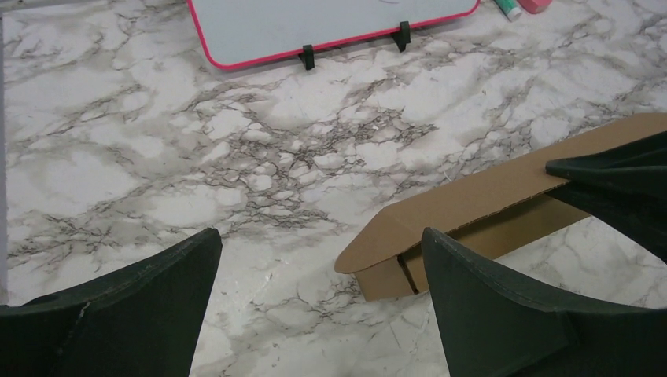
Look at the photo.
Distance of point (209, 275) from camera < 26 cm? yep
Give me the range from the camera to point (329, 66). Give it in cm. 50.1 cm
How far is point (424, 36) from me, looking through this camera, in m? 0.538 m
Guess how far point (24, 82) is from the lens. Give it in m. 0.444 m
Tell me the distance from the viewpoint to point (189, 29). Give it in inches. 19.6 in
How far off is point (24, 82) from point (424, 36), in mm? 567 mm
